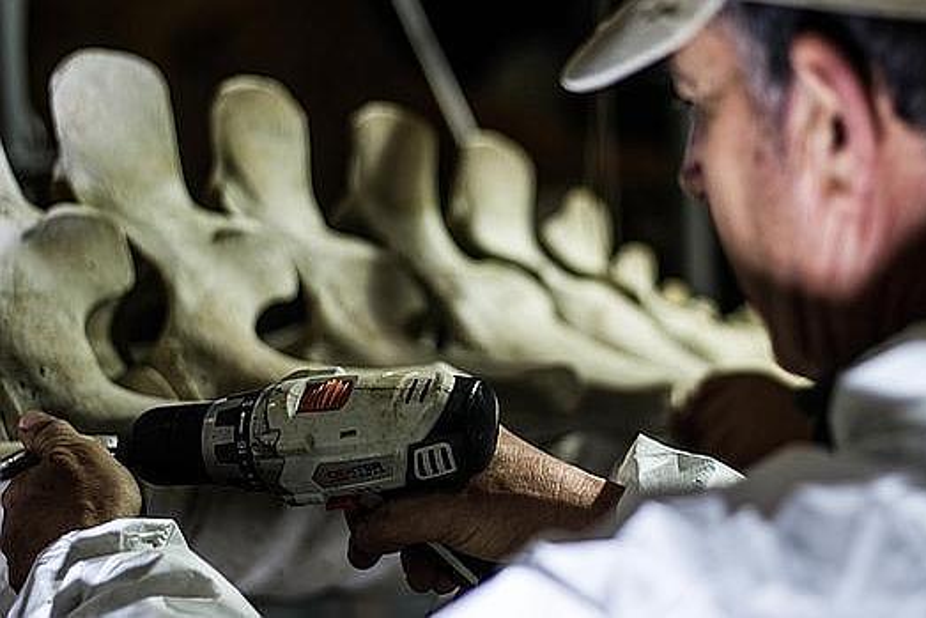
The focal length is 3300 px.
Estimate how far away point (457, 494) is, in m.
1.806
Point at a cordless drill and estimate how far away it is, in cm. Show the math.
Pixel: (328, 438)
Edge pixels: (123, 445), (498, 434)
Apparent span = √((498 − 123)² + (445 − 434)²) = 375 px
Actual span ≈ 20.0 cm
Distance = focal length × actual span ÷ apparent span = 3300 × 20.0 ÷ 375 = 176.0 cm
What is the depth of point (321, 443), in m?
1.753
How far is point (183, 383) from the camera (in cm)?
202.0
